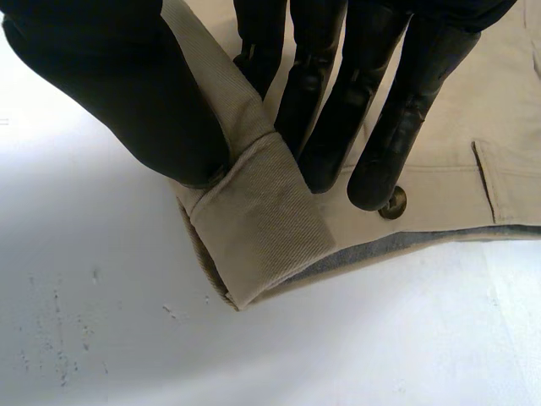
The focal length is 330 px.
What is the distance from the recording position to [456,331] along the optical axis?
19.5 centimetres

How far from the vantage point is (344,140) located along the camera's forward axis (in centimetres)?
12.5

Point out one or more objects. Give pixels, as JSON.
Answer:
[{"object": "dark button", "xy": [393, 204]}]

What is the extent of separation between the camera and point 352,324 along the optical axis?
16.8 centimetres

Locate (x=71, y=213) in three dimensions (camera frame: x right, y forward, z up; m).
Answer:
(-0.078, 0.131, -0.005)

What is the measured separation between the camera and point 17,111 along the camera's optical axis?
0.132m

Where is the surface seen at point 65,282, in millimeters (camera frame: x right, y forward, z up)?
(-76, 125, -31)

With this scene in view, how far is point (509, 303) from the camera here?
218mm

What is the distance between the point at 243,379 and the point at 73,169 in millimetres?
112

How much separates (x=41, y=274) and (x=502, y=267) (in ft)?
0.871

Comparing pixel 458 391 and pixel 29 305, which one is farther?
pixel 458 391

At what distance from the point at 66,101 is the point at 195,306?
0.103m

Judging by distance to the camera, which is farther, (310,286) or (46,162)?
(310,286)

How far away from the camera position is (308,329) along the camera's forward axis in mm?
158

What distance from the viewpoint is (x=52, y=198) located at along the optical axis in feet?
0.426

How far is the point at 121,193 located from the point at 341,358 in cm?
12.8

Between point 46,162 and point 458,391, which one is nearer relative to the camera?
point 46,162

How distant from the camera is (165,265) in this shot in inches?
5.51
